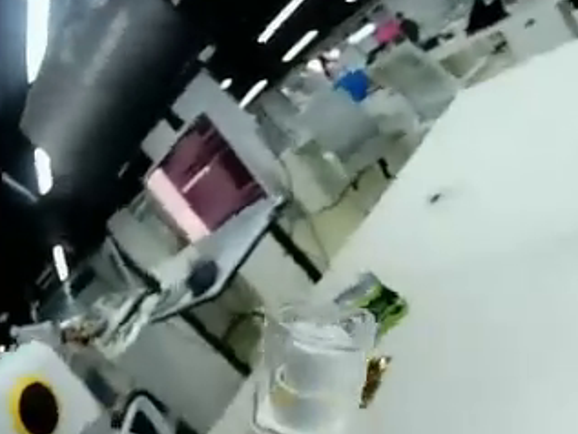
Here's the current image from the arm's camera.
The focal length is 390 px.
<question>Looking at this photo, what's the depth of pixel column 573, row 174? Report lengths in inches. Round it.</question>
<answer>15</answer>
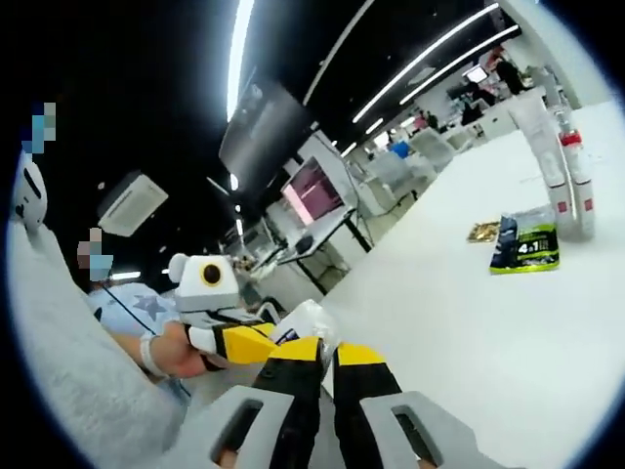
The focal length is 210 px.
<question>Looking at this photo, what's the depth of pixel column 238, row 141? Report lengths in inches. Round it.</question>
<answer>31</answer>
